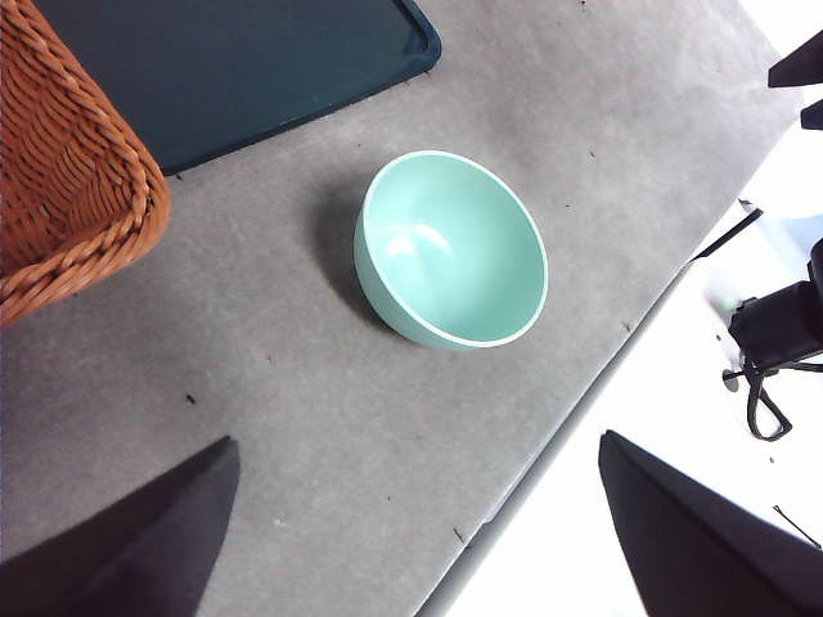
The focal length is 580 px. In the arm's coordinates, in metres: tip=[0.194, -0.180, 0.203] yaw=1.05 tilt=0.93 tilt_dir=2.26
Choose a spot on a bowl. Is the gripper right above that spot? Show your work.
Bowl: at (449, 247)
Going straight down, the gripper lands at: (254, 545)
Gap right in the image ~ 0.100 m
Gap up in the image ~ 0.187 m
Image right, in the arm's axes = (cos(yaw), sin(yaw)) = (cos(1.05), sin(1.05)) = (0.498, 0.867)
Image up, in the arm's axes = (-sin(yaw), cos(yaw)) = (-0.867, 0.498)
Move = gap right * image right + gap up * image up = 0.100 * (0.498, 0.867) + 0.187 * (-0.867, 0.498) = (-0.112, 0.180) m
New position = tip + move = (0.194, -0.180) + (-0.112, 0.180) = (0.082, 0.000) m
Distance to move = sqrt((-0.112)**2 + 0.180**2) = 0.212 m
Lined up (within 0.02 m)? 0.212 >= 0.02, so no
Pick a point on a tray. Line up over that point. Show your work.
Tray: at (232, 64)
Going straight down, the gripper lands at: (254, 545)
Gap right in the image ~ -0.053 m
Gap up in the image ~ 0.268 m
Image right, in the arm's axes = (cos(yaw), sin(yaw)) = (cos(1.05), sin(1.05)) = (0.498, 0.867)
Image up, in the arm's axes = (-sin(yaw), cos(yaw)) = (-0.867, 0.498)
Move = gap right * image right + gap up * image up = -0.053 * (0.498, 0.867) + 0.268 * (-0.867, 0.498) = (-0.259, 0.088) m
New position = tip + move = (0.194, -0.180) + (-0.259, 0.088) = (-0.065, -0.092) m
Distance to move = sqrt((-0.259)**2 + 0.088**2) = 0.274 m
Lined up already (within 0.02 m)? 0.274 >= 0.02, so no
